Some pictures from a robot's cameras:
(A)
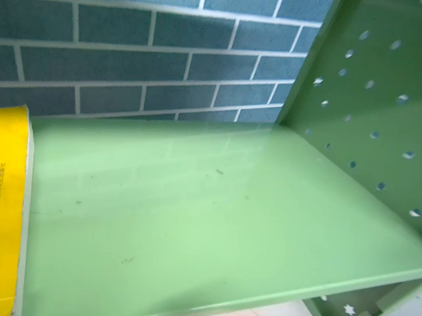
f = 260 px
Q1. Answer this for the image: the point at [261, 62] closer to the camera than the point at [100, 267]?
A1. no

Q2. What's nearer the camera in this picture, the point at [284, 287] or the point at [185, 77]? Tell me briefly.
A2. the point at [284, 287]

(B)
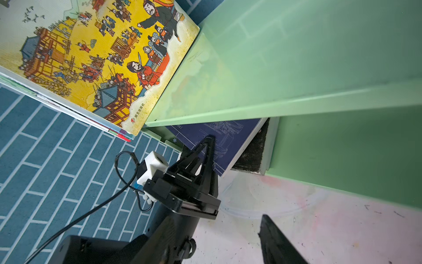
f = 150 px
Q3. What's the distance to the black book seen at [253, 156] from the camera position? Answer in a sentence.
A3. I'd estimate 21.7 centimeters.

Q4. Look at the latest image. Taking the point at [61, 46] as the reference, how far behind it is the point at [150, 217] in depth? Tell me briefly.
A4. Roughly 44.8 centimeters farther from the camera.

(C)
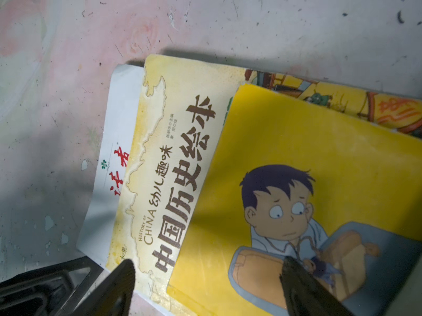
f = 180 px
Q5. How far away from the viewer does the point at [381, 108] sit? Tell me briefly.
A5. 9.5 centimeters from the camera.

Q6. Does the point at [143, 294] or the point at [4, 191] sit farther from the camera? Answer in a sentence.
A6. The point at [4, 191] sits farther back.

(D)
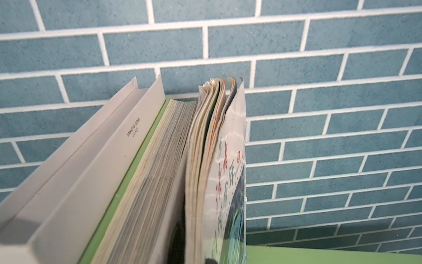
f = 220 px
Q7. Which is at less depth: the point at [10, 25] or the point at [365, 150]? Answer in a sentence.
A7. The point at [10, 25] sits closer.

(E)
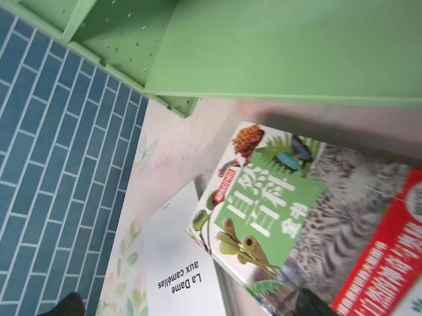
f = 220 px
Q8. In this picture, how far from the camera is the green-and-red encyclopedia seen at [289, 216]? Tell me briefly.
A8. About 25.1 centimeters.

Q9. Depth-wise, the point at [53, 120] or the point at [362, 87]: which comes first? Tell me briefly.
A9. Going with the point at [362, 87].

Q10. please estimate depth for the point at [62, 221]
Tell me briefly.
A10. About 54.4 centimeters from the camera.

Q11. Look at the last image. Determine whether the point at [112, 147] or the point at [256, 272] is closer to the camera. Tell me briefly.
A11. The point at [256, 272], it seems.

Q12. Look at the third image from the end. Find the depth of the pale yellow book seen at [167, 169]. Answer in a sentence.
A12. The camera is 13.4 centimeters from the pale yellow book seen at [167, 169].

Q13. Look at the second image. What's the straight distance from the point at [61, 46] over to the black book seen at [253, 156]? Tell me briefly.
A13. 27.2 centimeters or so.

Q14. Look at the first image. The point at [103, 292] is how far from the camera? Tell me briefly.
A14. Maybe 11.4 centimeters.

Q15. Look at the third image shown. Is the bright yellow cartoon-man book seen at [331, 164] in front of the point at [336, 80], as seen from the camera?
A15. yes

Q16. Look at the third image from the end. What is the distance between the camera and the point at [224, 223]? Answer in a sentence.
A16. It's roughly 11.2 centimeters from the lens.

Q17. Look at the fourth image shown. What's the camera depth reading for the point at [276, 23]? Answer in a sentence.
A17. It's roughly 28.5 centimeters from the lens.

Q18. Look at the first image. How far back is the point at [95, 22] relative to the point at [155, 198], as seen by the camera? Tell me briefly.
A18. Something like 9.8 centimeters.

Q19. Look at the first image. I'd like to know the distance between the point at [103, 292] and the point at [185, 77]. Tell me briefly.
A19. 32.4 centimeters or so.

